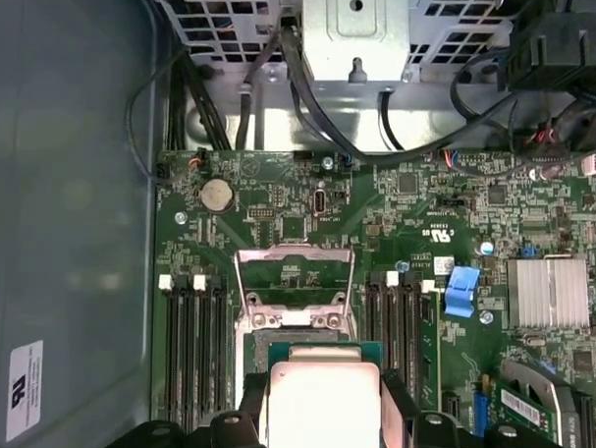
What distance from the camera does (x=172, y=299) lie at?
0.793ft

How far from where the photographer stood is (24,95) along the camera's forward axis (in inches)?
5.33

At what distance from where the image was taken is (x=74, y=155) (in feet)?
0.545

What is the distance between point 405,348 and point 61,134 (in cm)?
21.3

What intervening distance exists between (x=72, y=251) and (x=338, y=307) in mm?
148

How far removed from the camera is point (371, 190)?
0.252 m

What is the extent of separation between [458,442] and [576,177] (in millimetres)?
230

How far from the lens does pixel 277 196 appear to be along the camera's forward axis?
9.92 inches

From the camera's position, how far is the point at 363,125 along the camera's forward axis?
271 mm

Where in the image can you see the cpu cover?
(296, 253)

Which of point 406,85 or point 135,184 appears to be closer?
point 135,184

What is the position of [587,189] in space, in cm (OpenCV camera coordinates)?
(19.0, -2.3, 25.1)

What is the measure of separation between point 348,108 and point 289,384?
0.194 meters

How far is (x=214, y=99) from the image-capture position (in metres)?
0.276

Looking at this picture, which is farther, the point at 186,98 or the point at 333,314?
the point at 186,98

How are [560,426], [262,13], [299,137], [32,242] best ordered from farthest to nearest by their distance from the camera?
1. [299,137]
2. [262,13]
3. [560,426]
4. [32,242]

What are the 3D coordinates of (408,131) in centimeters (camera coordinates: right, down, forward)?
(7.7, -6.4, 26.9)

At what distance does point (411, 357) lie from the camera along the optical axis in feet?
0.781
